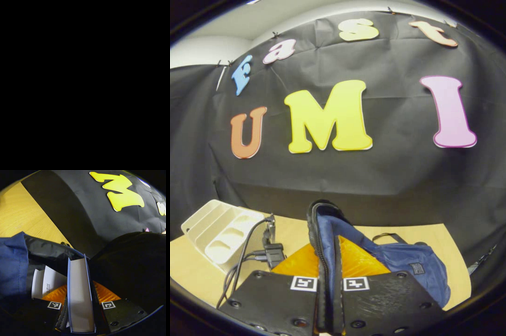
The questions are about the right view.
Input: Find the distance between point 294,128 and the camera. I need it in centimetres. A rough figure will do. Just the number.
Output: 59
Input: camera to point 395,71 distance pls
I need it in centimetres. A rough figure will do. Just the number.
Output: 41
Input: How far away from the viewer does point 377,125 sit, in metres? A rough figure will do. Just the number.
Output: 0.48
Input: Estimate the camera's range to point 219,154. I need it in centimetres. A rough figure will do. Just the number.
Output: 76
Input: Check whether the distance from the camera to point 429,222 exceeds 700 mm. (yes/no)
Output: No
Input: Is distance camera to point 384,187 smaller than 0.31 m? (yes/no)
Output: No
